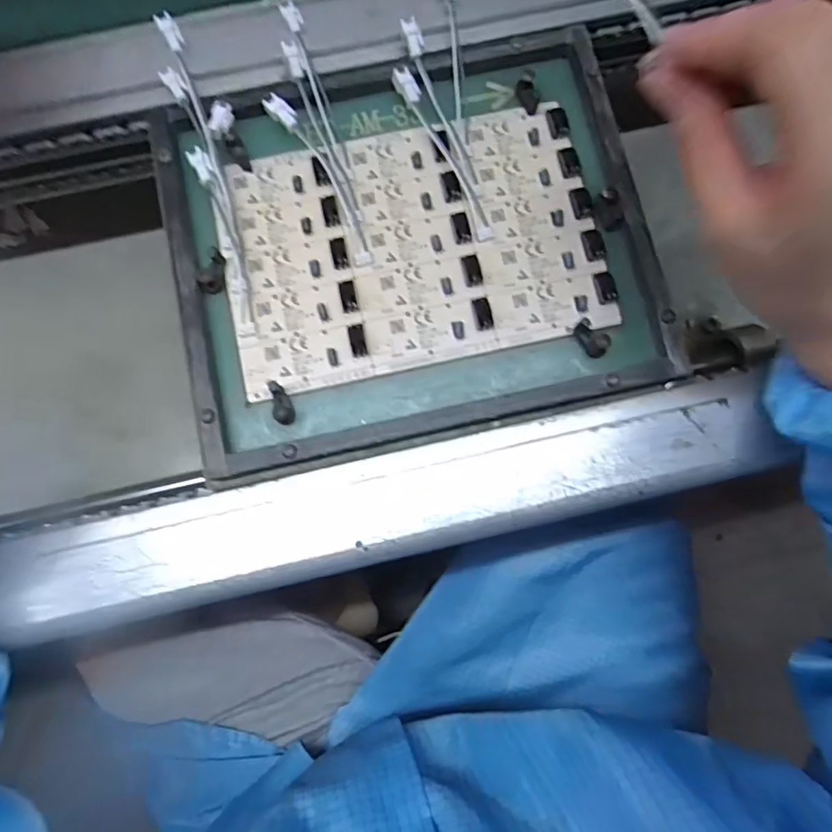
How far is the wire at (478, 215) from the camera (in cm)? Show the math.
Edges: (396, 67), (490, 239)
True span ≈ 10.2 cm
Span in the image = √((490 - 396)² + (239 - 67)²) = 196 px
Focal length ≈ 540 px
Distance from the camera = focal length · true span / span in the image = 540 · 10.2 / 196 = 28.1 cm
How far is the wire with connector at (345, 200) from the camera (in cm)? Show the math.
Edges: (271, 92), (371, 260)
True span ≈ 10.3 cm
Span in the image = √((371 - 271)² + (260 - 92)²) = 196 px
Distance from the camera = focal length · true span / span in the image = 540 · 10.3 / 196 = 28.4 cm
